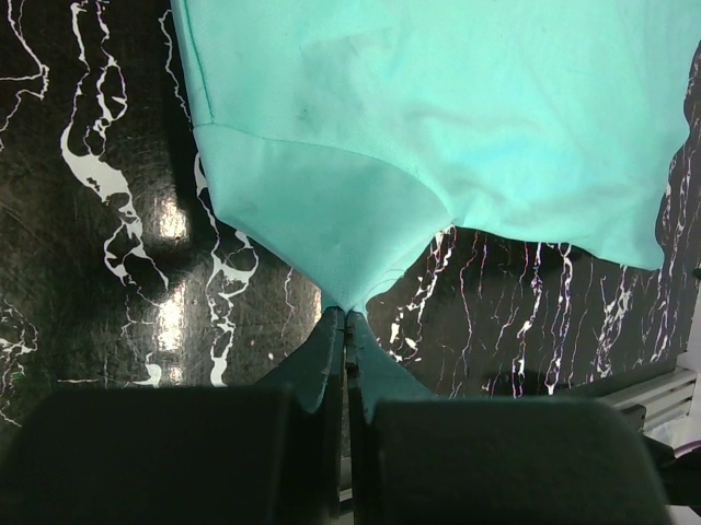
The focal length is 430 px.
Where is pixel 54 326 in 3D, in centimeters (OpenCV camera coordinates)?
(-13.1, 2.6, 18.6)

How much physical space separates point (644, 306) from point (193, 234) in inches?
22.16

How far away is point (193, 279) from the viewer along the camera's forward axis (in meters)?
0.217

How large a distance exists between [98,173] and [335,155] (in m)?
0.122

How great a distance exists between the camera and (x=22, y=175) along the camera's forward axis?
172mm

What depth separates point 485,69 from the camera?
0.306m

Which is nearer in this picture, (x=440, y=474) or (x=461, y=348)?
(x=440, y=474)

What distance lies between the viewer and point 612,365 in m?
0.516

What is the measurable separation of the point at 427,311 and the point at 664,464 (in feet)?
1.171

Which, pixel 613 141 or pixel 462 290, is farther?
pixel 613 141

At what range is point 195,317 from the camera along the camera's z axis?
0.725ft

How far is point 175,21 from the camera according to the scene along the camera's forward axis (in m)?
0.191

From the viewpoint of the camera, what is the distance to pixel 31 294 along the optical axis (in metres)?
0.180

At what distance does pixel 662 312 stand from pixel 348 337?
627 mm

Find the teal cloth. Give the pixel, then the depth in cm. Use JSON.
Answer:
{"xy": [438, 109], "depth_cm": 28.5}

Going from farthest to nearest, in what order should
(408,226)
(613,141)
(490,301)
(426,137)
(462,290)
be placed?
1. (613,141)
2. (490,301)
3. (462,290)
4. (426,137)
5. (408,226)

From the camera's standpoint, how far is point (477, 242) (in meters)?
0.336

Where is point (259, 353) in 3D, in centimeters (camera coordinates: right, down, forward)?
(-5.3, 5.0, 24.5)
